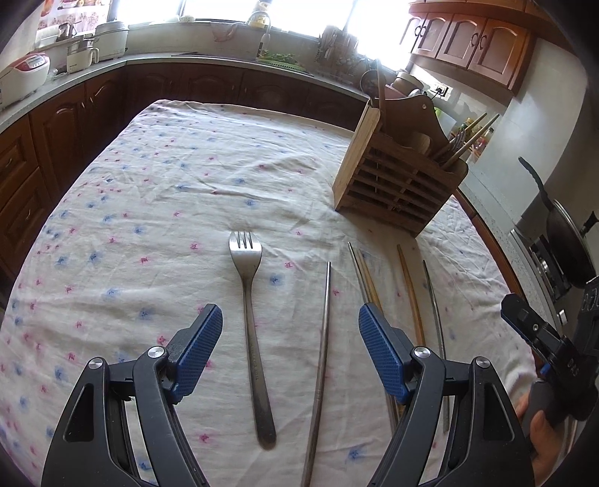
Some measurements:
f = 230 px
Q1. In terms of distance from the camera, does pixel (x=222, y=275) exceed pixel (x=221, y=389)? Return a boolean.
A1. True

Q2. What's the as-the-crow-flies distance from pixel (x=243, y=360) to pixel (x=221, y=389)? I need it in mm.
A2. 27 mm

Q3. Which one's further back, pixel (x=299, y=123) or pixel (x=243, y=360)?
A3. Pixel (x=299, y=123)

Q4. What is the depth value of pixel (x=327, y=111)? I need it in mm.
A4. 1118 mm

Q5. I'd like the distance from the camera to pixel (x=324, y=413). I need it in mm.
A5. 133 mm

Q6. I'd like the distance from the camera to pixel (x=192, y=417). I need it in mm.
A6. 108 mm

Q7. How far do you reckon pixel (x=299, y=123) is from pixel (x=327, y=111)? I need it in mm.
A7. 830 mm

